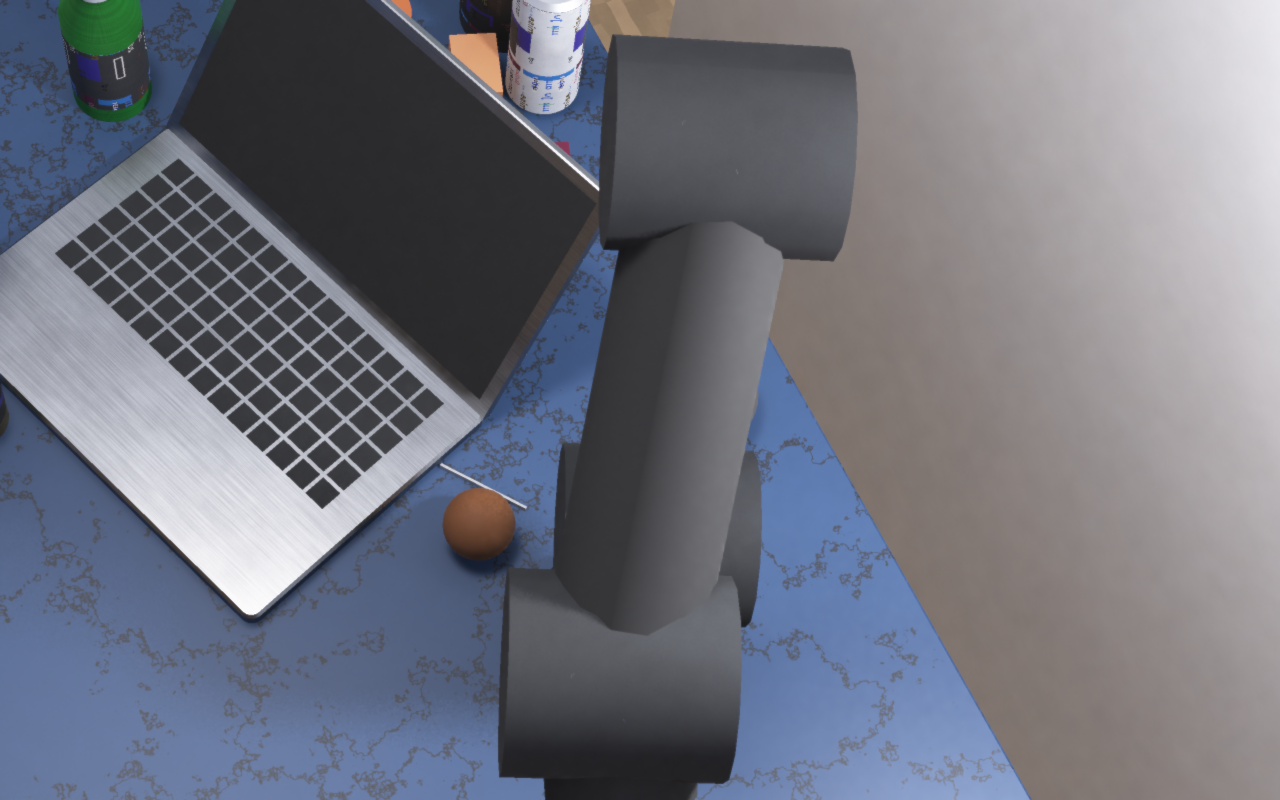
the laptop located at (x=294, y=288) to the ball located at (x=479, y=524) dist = 0.2 metres
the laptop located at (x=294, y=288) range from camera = 1.6 metres
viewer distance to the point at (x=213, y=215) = 1.7 metres
